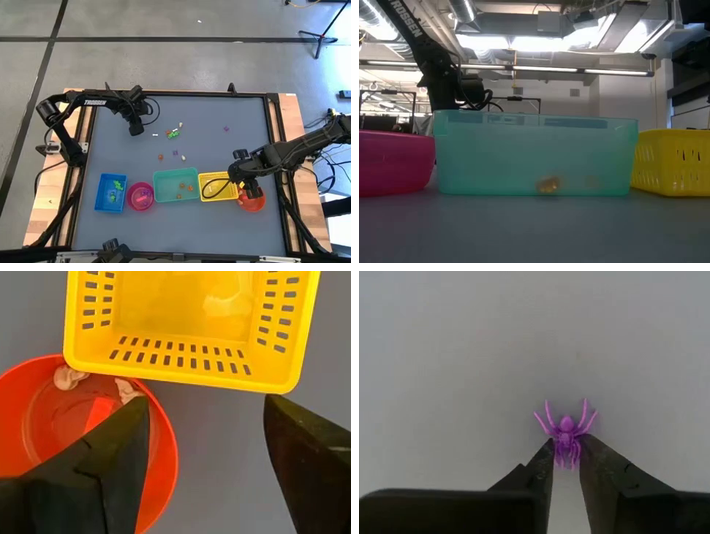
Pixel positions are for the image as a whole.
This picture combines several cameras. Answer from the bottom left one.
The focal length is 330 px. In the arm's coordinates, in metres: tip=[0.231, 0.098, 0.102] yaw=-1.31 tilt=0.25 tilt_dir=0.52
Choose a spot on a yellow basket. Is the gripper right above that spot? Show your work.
Yellow basket: at (195, 279)
Where the gripper would land: (202, 385)
Gap right in the image: about -0.004 m
Gap up in the image: about 0.056 m
Image right, in the arm's axes = (cos(yaw), sin(yaw)) = (cos(-1.31), sin(-1.31)) = (0.258, -0.966)
Image up, in the arm's axes = (-sin(yaw), cos(yaw)) = (0.966, 0.258)
Move = gap right * image right + gap up * image up = -0.004 * (0.258, -0.966) + 0.056 * (0.966, 0.258) = (0.053, 0.018) m
New position = tip + move = (0.231, 0.098) + (0.053, 0.018) = (0.284, 0.116) m
Length of the move = sqrt(0.053^2 + 0.018^2) = 0.056 m
Lined up (within 0.02 m)? 0.056 >= 0.02, so no
